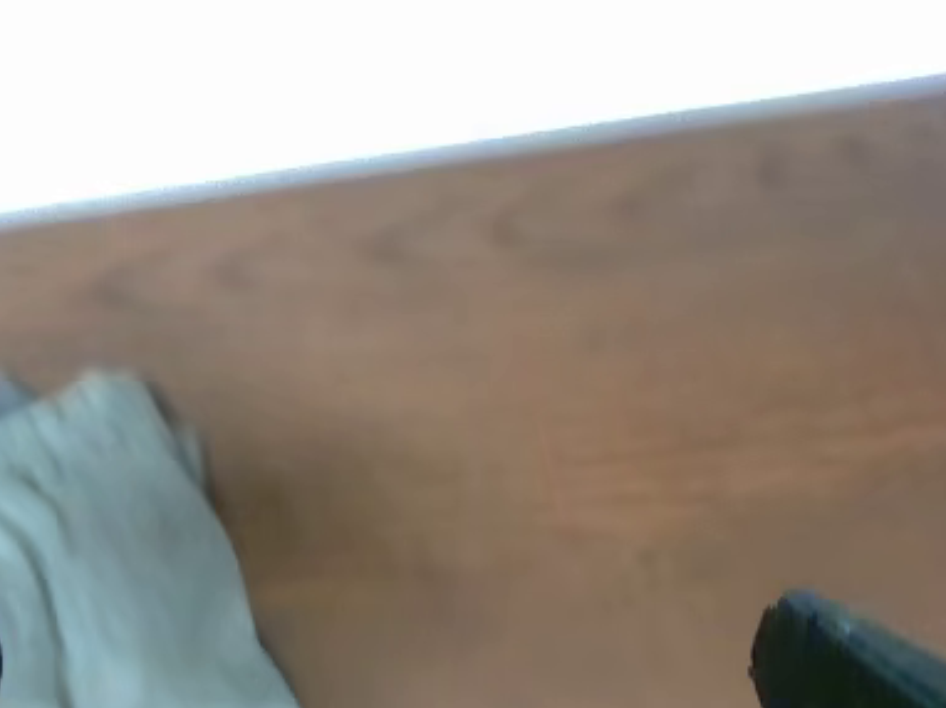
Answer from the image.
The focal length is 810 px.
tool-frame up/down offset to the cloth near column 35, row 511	Down 15.0 cm.
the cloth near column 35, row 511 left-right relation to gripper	Left.
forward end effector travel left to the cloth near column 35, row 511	22.1 cm.
